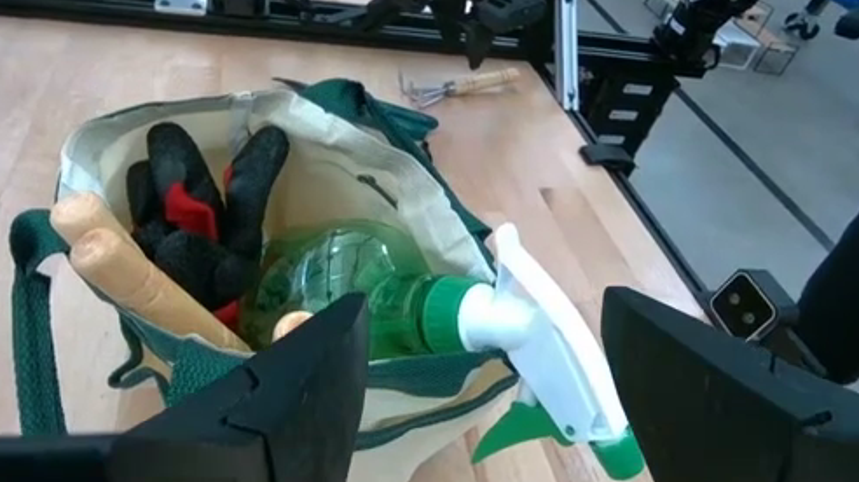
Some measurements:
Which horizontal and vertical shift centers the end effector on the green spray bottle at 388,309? About 2.7 centimeters left and 6.1 centimeters down.
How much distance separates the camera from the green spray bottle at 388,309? Maybe 22.9 centimeters.
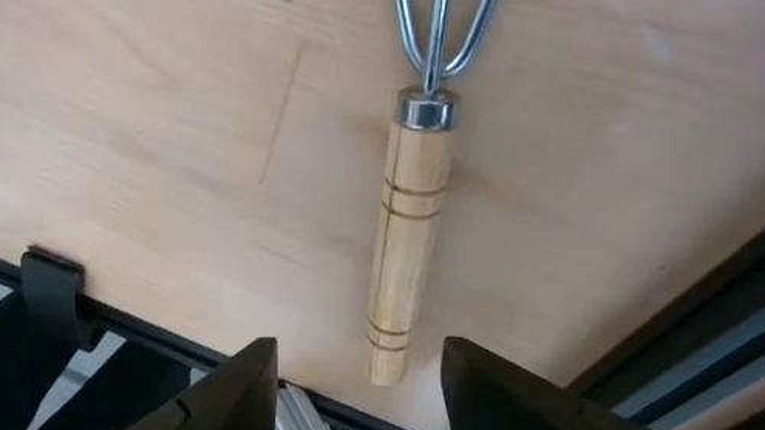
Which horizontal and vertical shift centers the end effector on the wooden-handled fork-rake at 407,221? About 1.6 centimeters right and 2.1 centimeters up.
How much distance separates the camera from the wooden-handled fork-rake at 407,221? Maybe 13.3 centimeters.
